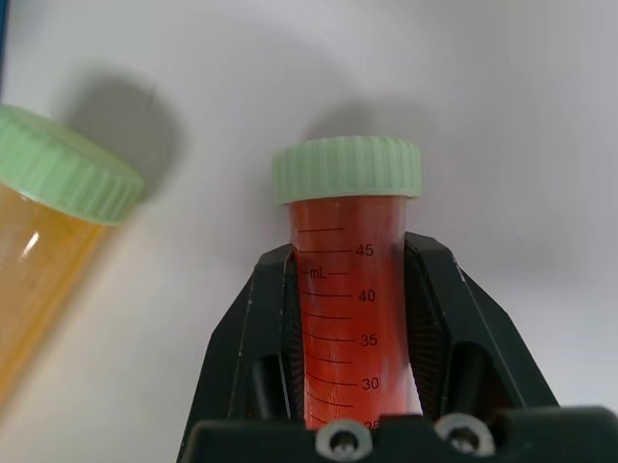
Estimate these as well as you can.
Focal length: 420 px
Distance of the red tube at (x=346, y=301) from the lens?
8.8 cm

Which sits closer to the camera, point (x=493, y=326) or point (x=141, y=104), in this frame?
Point (x=493, y=326)

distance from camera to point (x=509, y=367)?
6.2 cm

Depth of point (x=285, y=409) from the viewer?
7.1 cm

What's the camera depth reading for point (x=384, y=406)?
8.9 cm

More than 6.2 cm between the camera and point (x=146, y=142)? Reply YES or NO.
YES

